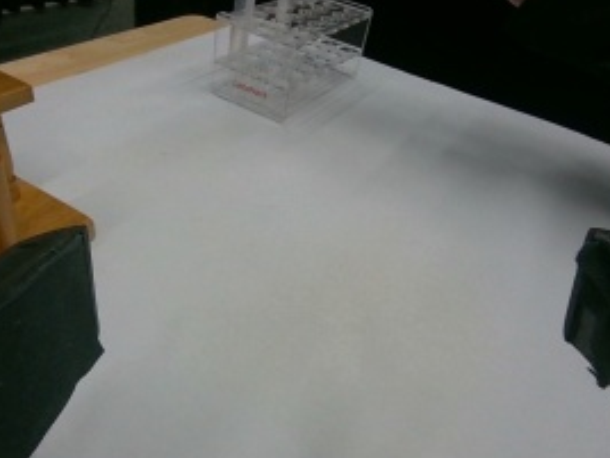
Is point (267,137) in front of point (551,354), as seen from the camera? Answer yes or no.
No
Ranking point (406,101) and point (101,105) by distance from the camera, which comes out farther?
point (406,101)
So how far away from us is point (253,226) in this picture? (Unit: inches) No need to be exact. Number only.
13
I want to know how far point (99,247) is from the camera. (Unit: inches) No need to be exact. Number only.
11
